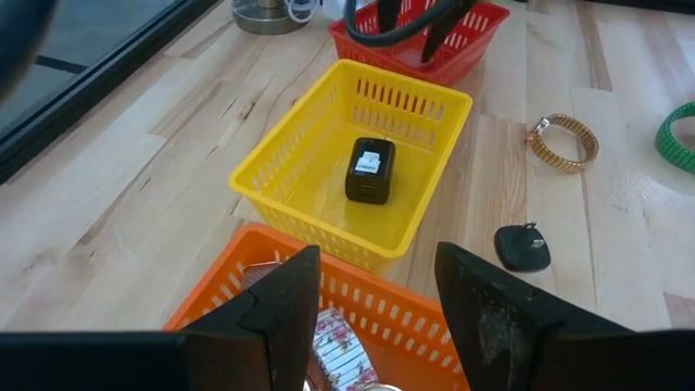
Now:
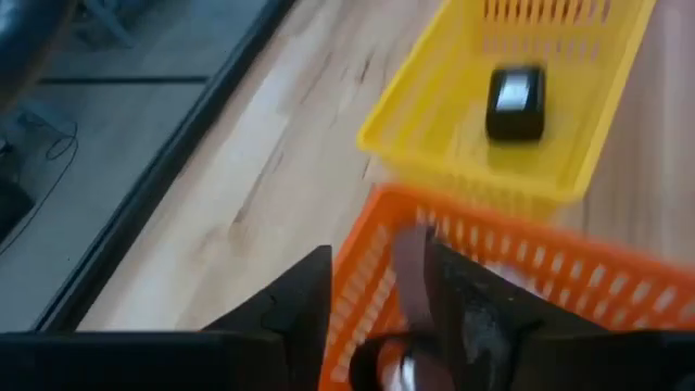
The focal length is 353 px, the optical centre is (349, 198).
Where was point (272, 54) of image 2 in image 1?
[154, 70]
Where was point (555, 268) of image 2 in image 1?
[379, 312]
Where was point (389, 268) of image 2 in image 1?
hidden
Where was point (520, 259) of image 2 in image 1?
[355, 302]
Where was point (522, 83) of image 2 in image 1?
[377, 154]
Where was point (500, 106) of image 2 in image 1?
[357, 172]
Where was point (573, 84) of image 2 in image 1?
[416, 161]
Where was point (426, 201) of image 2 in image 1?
[284, 245]
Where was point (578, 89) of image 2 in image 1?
[418, 166]
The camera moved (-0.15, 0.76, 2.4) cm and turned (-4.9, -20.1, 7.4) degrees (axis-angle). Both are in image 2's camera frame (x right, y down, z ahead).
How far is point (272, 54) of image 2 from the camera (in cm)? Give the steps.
Match in image 1: (154, 70)
Lens distortion: small
Without the rotation = (154, 70) rotated by (4.9, 20.1, -7.4) degrees = (276, 69)
Disparity in y = 69 - 54 = 15 px
Pixels from centre = 69 - 198 = -129 px
Depth = (focal length * move down - pixels from centre * move ahead) / disparity = (353 * 0.76 - (-129) * 2.4) / 15 = (268.28 - (-309.6)) / 15 = 577.88 / 15 = 38.5 cm
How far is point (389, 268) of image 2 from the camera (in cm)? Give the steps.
Match in image 1: hidden, so can't triangulate
Depth by eye ~ 18.0 cm
